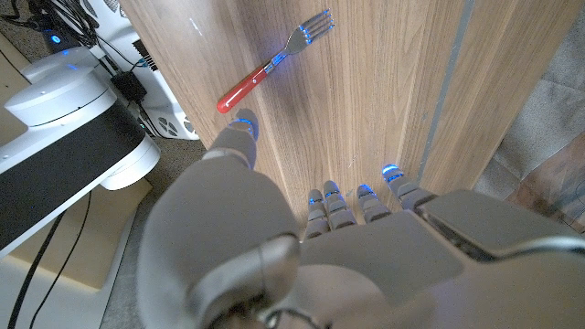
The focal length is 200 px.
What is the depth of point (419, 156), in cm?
51.9
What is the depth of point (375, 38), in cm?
31.1
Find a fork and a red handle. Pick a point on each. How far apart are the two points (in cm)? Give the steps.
Fork: pixel (312, 30), depth ≈ 27.8 cm
Red handle: pixel (247, 85), depth ≈ 29.0 cm
Offset across the image ≈ 11.2 cm
Depth offset = 29.0 − 27.8 = 1.2 cm
Distance = √(offset across the image² + depth offset²) = √(11.2² + 1.2²) = 11.3 cm
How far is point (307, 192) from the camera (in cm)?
48.6
